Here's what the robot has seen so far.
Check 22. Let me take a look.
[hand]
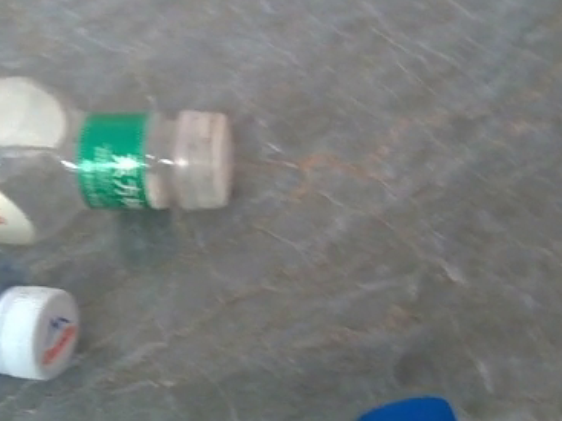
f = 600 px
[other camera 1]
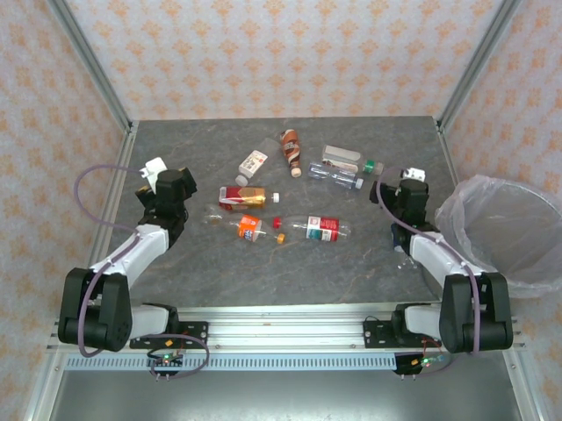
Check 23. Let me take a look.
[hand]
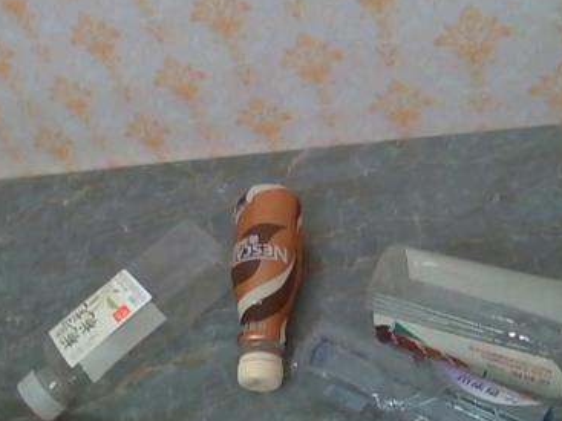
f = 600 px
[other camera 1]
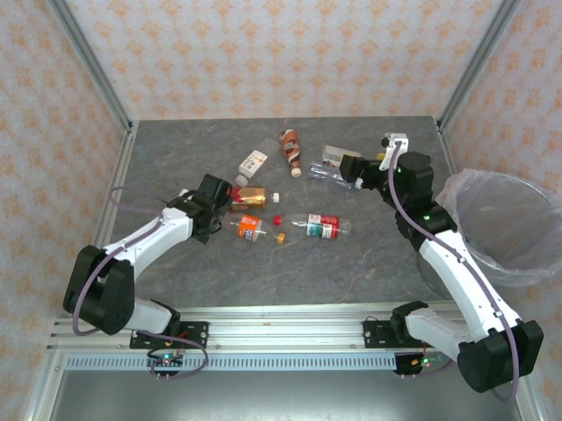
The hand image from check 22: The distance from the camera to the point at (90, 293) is 25.0 centimeters.
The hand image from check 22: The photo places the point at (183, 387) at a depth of 22.3 centimeters.
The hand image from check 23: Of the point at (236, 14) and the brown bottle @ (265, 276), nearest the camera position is the brown bottle @ (265, 276).
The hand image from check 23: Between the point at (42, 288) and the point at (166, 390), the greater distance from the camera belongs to the point at (42, 288).
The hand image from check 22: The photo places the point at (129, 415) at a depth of 22.0 centimeters.
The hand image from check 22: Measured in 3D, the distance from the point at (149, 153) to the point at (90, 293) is 6.6 centimeters.
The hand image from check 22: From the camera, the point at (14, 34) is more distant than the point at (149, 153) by 12.3 centimeters.
